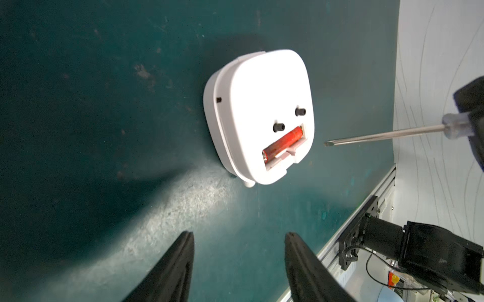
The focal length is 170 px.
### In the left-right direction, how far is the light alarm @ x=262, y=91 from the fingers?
right 1.5 centimeters

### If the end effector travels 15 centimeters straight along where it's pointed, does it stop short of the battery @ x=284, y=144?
no

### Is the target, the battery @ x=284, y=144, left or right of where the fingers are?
right

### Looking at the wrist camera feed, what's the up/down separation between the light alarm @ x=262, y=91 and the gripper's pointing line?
up 6.8 centimeters

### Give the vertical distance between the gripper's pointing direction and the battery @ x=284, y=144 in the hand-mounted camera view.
up 2.7 centimeters

